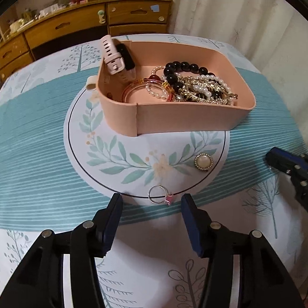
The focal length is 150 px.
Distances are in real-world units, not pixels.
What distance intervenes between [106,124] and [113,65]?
2.69 inches

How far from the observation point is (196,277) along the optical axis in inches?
3.90

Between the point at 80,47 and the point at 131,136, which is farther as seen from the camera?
the point at 80,47

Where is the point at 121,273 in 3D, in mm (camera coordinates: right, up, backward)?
(-29, -108, -97)

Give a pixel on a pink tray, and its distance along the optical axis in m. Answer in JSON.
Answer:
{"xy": [174, 118], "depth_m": 0.133}

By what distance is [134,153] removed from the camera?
143 mm

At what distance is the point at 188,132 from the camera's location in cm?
15.8

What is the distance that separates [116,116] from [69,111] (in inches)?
3.33

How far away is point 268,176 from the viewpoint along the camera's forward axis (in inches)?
5.84

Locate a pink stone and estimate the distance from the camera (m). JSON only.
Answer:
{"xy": [159, 195], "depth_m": 0.130}

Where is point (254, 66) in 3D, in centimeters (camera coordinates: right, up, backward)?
(27.2, 23.9, -27.1)

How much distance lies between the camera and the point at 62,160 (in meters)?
0.133

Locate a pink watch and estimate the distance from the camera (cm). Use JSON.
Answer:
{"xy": [113, 57], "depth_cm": 12.8}

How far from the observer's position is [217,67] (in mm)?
189

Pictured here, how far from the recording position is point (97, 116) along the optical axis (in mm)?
156

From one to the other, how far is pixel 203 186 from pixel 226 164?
40 millimetres

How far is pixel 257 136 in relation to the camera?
17.1cm

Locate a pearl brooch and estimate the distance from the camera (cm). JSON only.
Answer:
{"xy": [203, 161], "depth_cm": 14.4}

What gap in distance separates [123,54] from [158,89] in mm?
70
